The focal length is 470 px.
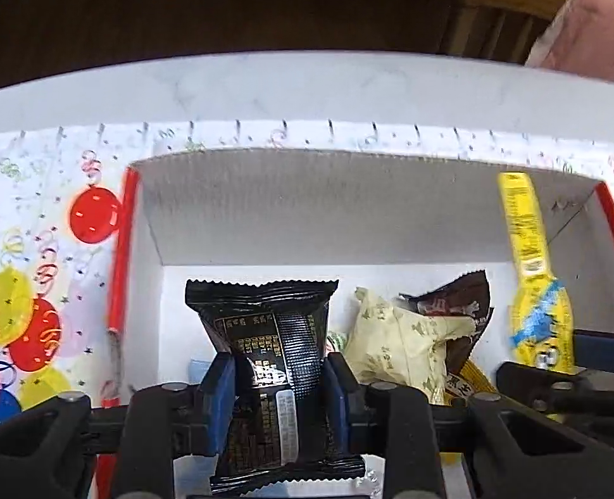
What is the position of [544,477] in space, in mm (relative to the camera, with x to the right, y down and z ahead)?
(38, 35, 62)

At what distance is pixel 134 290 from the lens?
210 mm

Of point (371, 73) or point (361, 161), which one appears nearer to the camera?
point (361, 161)

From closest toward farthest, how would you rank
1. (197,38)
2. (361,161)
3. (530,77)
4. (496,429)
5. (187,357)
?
(496,429) → (361,161) → (187,357) → (530,77) → (197,38)

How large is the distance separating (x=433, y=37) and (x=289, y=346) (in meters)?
1.797

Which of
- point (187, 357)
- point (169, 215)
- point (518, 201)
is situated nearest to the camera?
point (518, 201)

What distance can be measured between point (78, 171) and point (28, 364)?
0.511 ft

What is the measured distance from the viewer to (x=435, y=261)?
331 mm

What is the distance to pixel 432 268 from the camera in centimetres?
33.2

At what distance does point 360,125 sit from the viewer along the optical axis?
0.395m

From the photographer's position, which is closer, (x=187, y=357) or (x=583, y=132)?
(x=187, y=357)

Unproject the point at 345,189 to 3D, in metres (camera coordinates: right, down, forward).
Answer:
(0.021, -0.033, 0.258)

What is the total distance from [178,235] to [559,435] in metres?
0.243

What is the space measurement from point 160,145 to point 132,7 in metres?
1.598

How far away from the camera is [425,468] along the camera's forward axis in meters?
0.071

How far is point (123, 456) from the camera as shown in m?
0.071

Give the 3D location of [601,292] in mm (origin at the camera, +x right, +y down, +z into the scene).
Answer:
(184, 26, 254)

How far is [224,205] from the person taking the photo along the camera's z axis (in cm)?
26.0

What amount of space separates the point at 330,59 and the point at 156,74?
16.6cm

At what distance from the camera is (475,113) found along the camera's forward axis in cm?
42.5

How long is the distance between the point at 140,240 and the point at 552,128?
16.08 inches

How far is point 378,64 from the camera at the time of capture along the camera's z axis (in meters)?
0.440

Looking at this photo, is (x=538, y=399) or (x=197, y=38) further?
(x=197, y=38)
